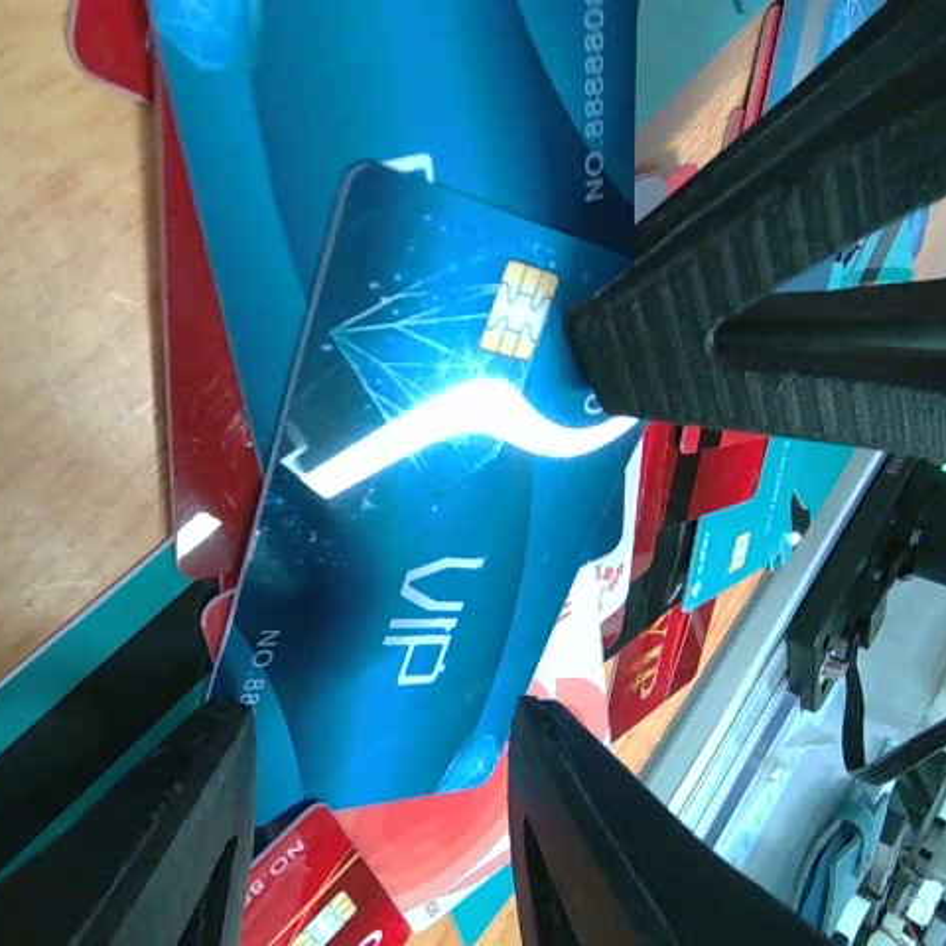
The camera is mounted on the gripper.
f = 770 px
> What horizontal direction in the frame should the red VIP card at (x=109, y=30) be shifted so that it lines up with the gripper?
right
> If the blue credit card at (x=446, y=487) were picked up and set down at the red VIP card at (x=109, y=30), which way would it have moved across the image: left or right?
left
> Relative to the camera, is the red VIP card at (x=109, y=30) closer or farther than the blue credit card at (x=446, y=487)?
closer
